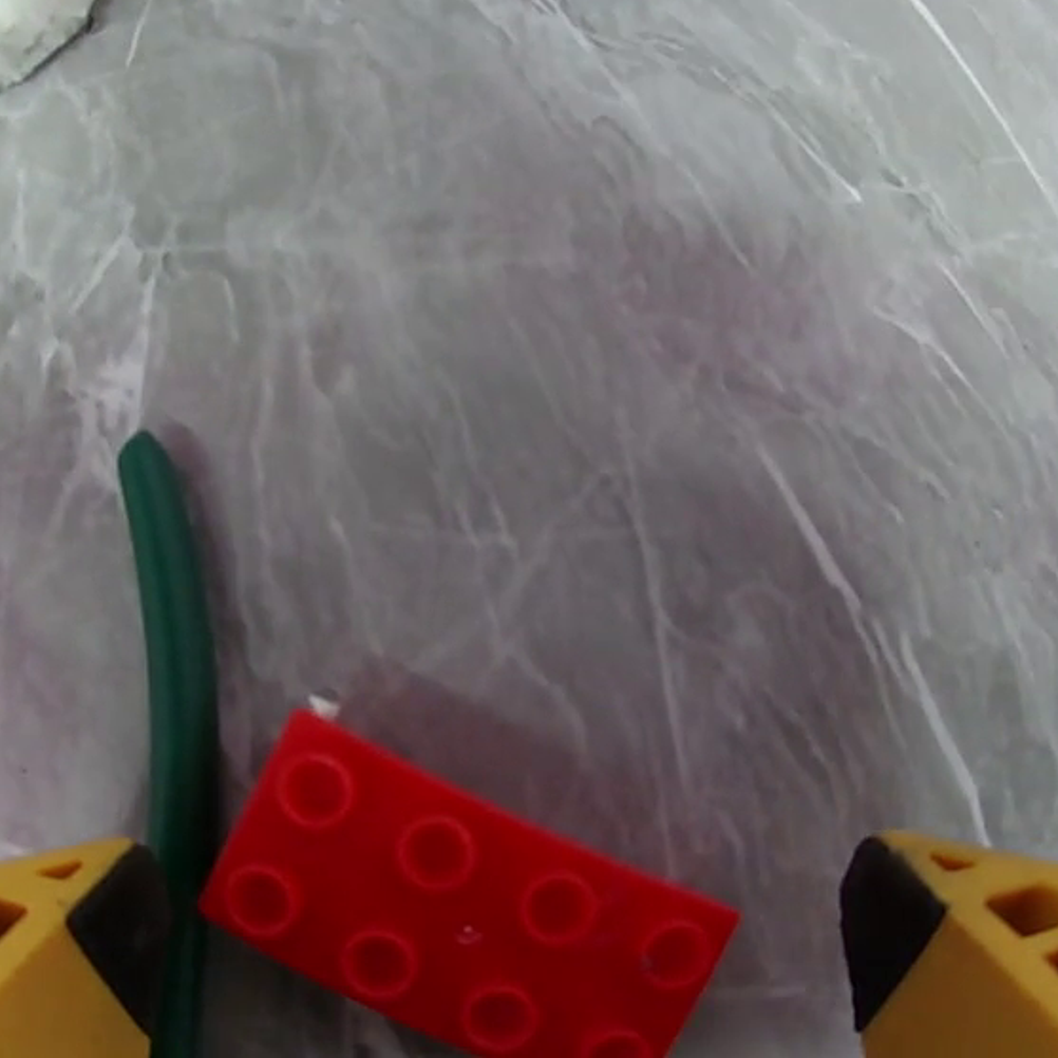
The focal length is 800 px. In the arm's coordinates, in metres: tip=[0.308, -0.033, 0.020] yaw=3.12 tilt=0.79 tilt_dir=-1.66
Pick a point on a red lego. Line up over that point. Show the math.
Red lego: pixel (468, 903)
Spot straight below the gripper: (530, 890)
Offset right in the image ≈ -0.008 m
Offset up in the image ≈ 0.000 m
Image right, in the arm's axes = (cos(yaw), sin(yaw)) = (cos(3.12), sin(3.12)) = (-1.000, 0.022)
Image up, in the arm's axes = (-sin(yaw), cos(yaw)) = (-0.022, -1.000)
Move = offset right × image right + offset up × image up = -0.008 × (-1.000, 0.022) + 0.000 × (-0.022, -1.000) = (0.008, 0.000) m
Target = tip + move = (0.308, -0.033) + (0.008, 0.000) = (0.316, -0.033) m
Length of the move = √(0.008² + 0.000²) = 0.008 m
Lined up already (within 0.02 m)? 0.008 < 0.02, so yes
